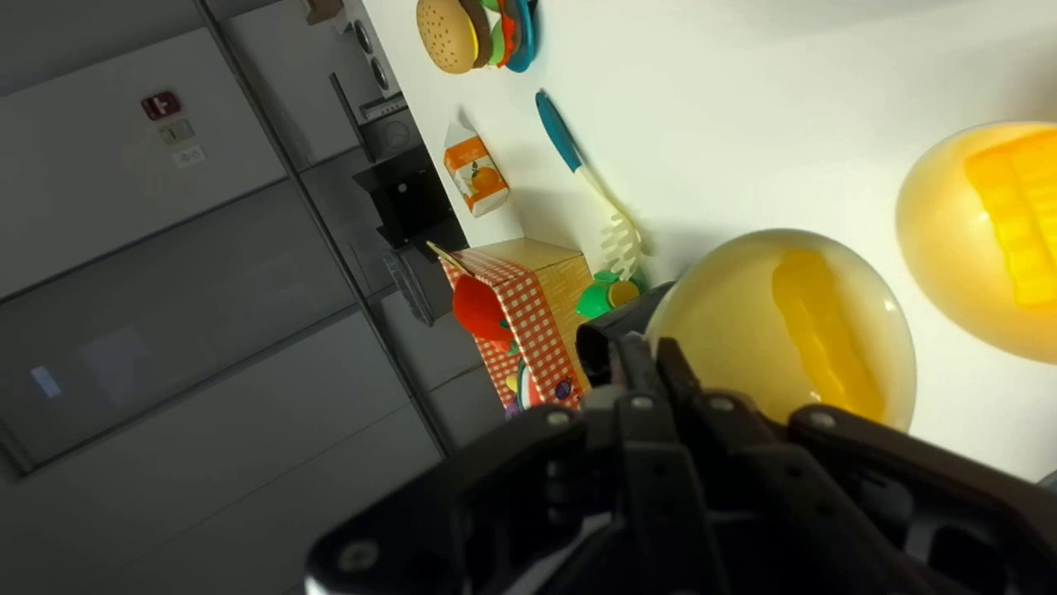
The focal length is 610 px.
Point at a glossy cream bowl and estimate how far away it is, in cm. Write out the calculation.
Position in the image: (779, 315)
Opposite edges: (685, 276), (915, 381)
Span in the image = √((915 - 685)² + (381 - 276)²) = 253 px
Real span ≈ 6.8 cm
Depth = focal length · real span / span in the image = 610 · 6.8 / 253 = 16.4 cm
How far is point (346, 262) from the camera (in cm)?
271.4
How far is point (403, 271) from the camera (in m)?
2.589
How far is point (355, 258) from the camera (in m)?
2.725
